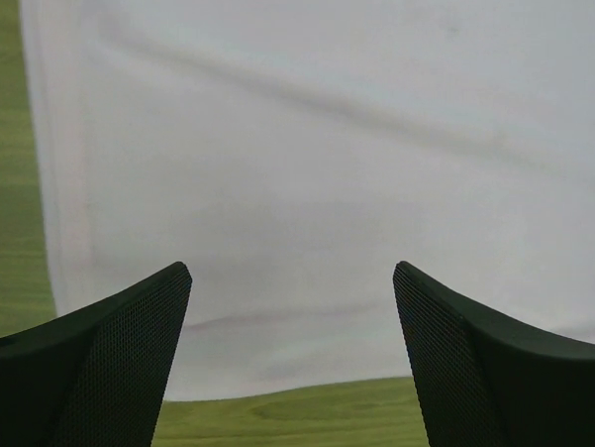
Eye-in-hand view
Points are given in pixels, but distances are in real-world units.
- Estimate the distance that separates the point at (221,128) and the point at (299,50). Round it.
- roughly 7 centimetres
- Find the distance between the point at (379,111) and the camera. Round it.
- roughly 26 centimetres
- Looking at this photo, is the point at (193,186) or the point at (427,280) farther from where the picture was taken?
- the point at (193,186)
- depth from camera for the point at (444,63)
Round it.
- roughly 27 centimetres
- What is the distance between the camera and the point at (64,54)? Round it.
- roughly 23 centimetres
